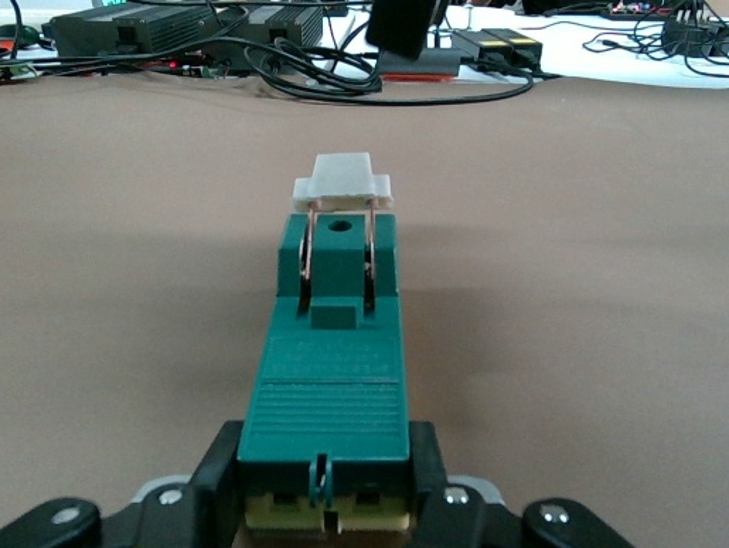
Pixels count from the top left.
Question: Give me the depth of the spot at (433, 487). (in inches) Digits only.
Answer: 4.8

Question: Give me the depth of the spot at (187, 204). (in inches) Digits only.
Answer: 12.9

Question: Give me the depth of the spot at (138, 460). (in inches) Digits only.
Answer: 6.7

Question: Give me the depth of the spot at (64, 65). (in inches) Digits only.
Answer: 23.8

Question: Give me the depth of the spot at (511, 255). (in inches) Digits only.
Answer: 10.8

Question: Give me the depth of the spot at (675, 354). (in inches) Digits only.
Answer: 8.2

